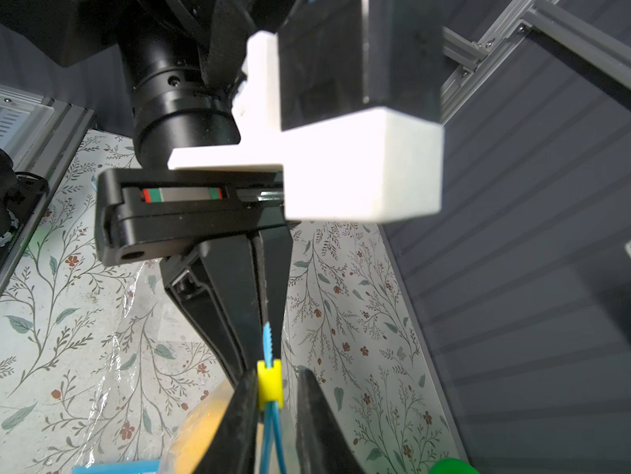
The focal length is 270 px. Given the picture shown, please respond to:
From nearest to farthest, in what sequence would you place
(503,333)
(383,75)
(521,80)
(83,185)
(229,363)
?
(383,75), (229,363), (83,185), (503,333), (521,80)

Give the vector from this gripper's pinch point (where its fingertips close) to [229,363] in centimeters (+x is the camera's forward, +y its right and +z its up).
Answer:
(2.3, -2.7, -0.5)

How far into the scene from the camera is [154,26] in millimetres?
121

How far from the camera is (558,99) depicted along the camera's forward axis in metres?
0.488

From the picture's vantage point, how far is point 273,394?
94 millimetres

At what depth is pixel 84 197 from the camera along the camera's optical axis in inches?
15.95

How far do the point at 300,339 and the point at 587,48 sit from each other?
59.9 cm

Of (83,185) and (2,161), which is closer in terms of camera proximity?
(2,161)

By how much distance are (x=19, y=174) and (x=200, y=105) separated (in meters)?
0.486

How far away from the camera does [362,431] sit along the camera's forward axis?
436mm

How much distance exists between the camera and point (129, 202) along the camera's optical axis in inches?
3.34

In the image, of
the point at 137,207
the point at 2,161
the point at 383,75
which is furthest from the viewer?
the point at 2,161

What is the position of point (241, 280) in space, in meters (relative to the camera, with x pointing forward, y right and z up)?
(0.106, -0.031, -0.017)

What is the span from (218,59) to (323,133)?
7.7 centimetres

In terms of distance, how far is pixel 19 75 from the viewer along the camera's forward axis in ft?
1.400

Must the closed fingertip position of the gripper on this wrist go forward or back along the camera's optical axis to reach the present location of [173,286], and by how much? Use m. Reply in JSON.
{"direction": "forward", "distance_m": 0.023}

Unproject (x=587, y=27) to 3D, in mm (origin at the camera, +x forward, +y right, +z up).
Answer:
(446, 394, 287)

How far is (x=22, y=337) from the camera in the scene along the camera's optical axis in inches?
11.12

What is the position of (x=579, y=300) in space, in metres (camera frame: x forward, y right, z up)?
(0.433, 0.367, -0.082)

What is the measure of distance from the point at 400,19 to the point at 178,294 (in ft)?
0.409

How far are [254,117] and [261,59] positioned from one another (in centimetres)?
1.6

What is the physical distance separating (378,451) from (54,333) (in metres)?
0.491

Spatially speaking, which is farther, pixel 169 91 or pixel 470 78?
pixel 470 78

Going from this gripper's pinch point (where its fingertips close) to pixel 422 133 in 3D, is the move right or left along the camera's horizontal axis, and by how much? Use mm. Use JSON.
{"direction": "right", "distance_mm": 37}

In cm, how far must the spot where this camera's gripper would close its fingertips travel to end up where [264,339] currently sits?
1.7

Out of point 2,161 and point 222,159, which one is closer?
point 222,159

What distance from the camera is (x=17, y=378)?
10.41 inches
